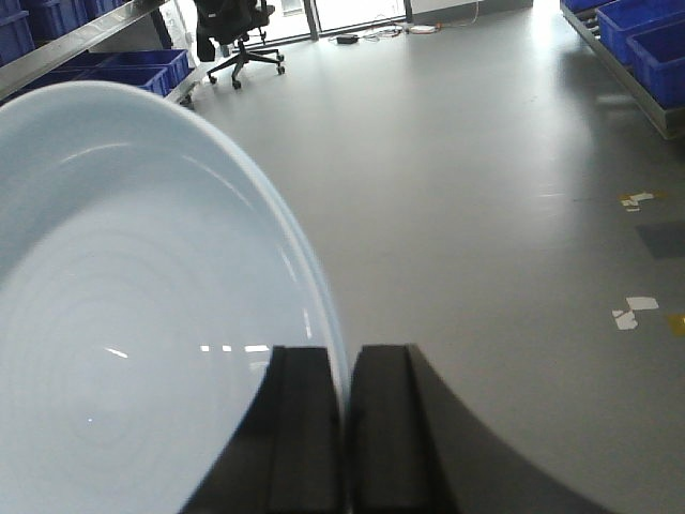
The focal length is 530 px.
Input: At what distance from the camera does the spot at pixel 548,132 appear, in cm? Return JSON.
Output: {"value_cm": 235.1}
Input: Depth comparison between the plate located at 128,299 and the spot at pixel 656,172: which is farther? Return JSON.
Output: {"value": "spot at pixel 656,172"}
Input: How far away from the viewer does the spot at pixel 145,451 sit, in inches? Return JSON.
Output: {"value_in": 6.4}
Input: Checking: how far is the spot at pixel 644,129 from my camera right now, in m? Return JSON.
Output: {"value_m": 2.182}
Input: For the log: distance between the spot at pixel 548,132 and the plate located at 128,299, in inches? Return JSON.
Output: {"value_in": 96.1}
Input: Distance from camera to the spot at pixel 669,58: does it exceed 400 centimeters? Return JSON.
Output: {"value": false}
